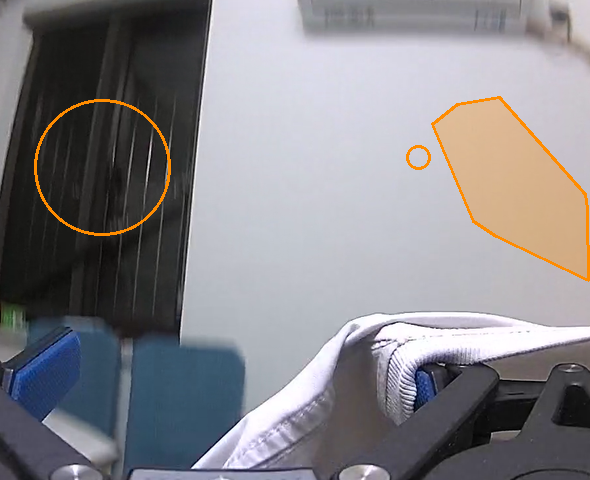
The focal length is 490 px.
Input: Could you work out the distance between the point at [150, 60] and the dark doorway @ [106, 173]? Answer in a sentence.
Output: The direct distance between the point at [150, 60] and the dark doorway @ [106, 173] works out to 1.6 ft.
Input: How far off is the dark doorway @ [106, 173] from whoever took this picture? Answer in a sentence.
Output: The range from the camera to the dark doorway @ [106, 173] is 5.8 ft.
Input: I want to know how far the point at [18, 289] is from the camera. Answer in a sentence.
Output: The camera sees the point at [18, 289] at a depth of 5.7 ft.
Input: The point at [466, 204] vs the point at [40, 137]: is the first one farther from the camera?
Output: Nope
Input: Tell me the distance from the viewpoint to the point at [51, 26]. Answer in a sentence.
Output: The distance from the camera to the point at [51, 26] is 6.4 ft.
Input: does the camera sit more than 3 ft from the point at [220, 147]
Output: Yep
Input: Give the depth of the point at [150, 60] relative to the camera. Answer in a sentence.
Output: Judging by eye, the point at [150, 60] is 5.9 ft from the camera.
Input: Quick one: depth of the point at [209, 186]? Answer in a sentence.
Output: The distance from the camera to the point at [209, 186] is 5.2 ft.
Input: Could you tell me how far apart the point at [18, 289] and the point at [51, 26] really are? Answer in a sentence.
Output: The direct distance between the point at [18, 289] and the point at [51, 26] works out to 4.0 ft.
